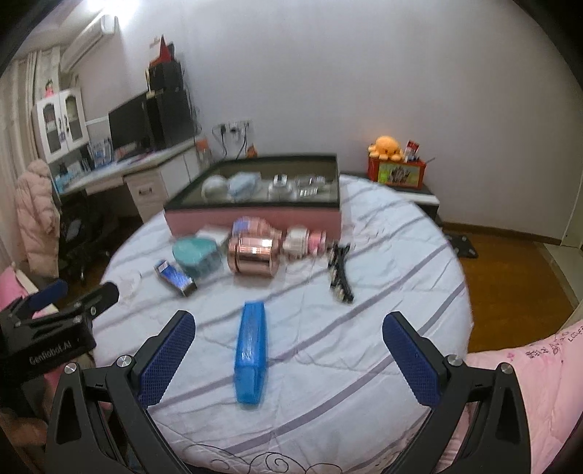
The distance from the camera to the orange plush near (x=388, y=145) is 1040 millimeters.
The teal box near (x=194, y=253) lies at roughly 265 millimeters from the camera.
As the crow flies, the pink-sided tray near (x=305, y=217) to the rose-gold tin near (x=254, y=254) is 89 millimeters.
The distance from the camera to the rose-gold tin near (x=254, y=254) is 245 millimeters.
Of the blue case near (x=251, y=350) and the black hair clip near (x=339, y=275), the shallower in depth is the blue case.
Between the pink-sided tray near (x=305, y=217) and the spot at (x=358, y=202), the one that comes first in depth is the pink-sided tray near (x=305, y=217).
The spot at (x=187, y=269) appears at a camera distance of 259 millimeters.
